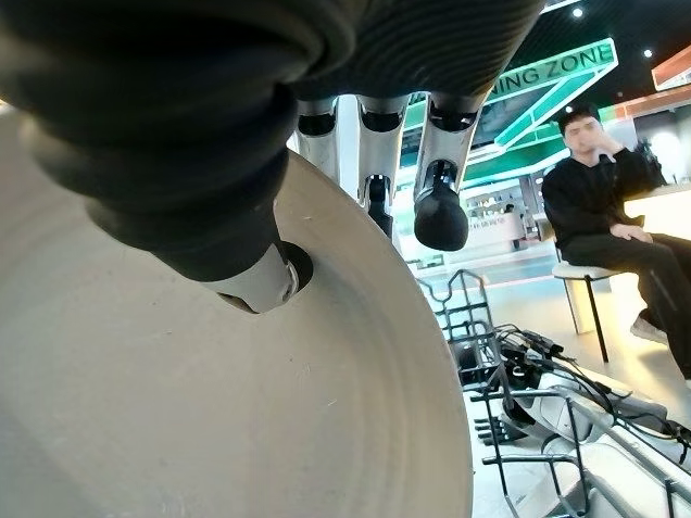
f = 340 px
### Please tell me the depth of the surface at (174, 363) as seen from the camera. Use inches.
around 5.3 in

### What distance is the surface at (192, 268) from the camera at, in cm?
around 7.0 cm

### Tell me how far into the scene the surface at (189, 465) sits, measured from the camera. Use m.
around 0.132 m

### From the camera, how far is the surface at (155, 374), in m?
around 0.135 m

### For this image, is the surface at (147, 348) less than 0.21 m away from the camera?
yep

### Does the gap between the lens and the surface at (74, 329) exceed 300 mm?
nope

